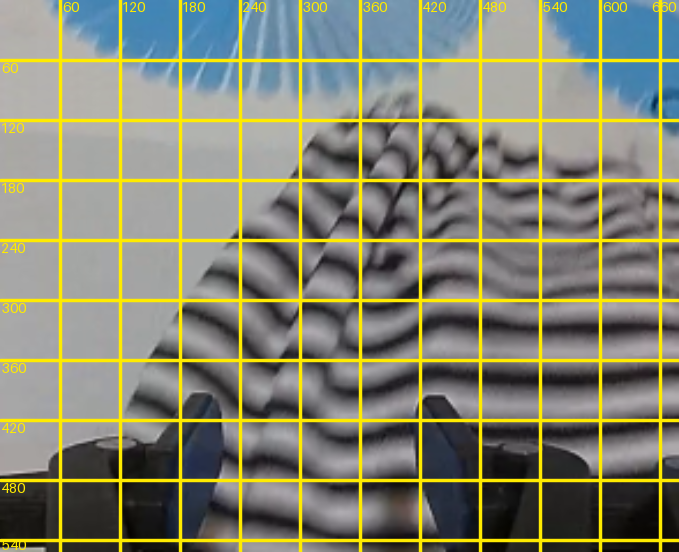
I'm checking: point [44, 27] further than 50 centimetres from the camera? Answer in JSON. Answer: {"answer": false}
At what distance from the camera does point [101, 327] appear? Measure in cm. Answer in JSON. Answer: {"answer_cm": 26.9}
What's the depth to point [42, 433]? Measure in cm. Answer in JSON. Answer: {"answer_cm": 24.4}
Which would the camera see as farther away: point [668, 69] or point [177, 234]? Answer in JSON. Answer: {"answer": "point [668, 69]"}
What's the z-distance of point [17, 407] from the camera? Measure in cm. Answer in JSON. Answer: {"answer_cm": 24.7}
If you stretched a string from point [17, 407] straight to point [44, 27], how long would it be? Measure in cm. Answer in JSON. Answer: {"answer_cm": 20.8}
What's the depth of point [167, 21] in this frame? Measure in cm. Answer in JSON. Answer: {"answer_cm": 36.7}
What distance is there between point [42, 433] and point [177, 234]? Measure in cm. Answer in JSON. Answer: {"answer_cm": 9.7}
